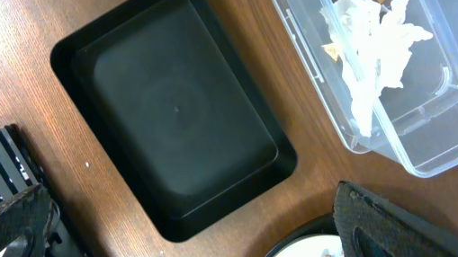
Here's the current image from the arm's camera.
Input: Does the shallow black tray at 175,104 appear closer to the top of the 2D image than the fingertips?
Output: Yes.
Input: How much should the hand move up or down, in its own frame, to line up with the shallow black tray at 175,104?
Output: The TCP, moving up or down in the gripper's frame to center on the shallow black tray at 175,104, needs to go 10.0 centimeters down.
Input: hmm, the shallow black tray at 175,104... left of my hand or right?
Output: The shallow black tray at 175,104 is positioned to the gripper's left.
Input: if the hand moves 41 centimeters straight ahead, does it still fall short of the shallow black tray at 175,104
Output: No.
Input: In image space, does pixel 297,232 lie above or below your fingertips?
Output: In the camera image, pixel 297,232 is below the fingertips.
